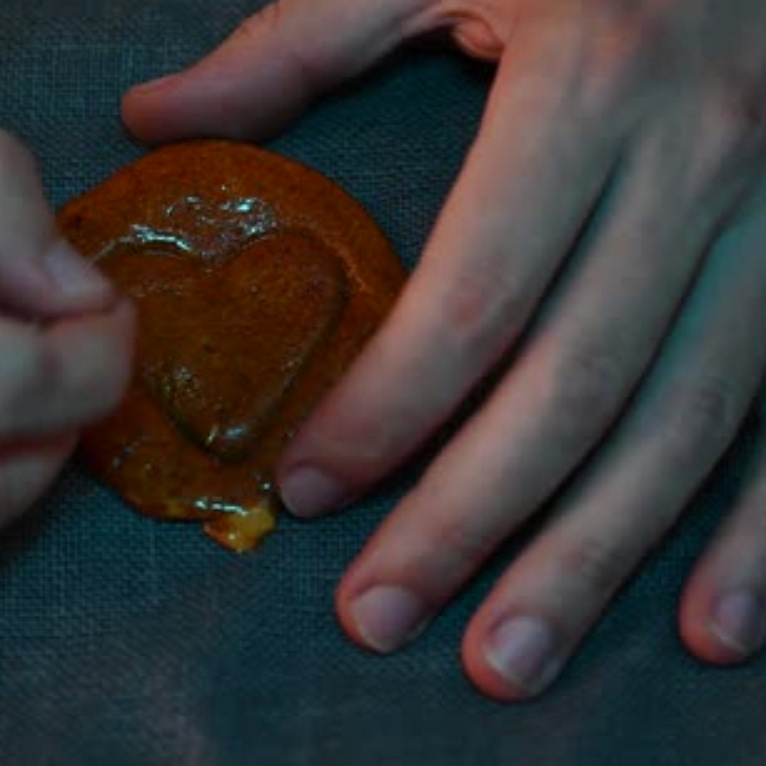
I need the width of the caramel candy.
a. 2 centimetres
b. 3 centimetres
c. 7 centimetres

c. 7 centimetres

How far away does the caramel candy sit from the point where this was shot?
a. 12 centimetres
b. 38 centimetres
c. 21 centimetres

b. 38 centimetres

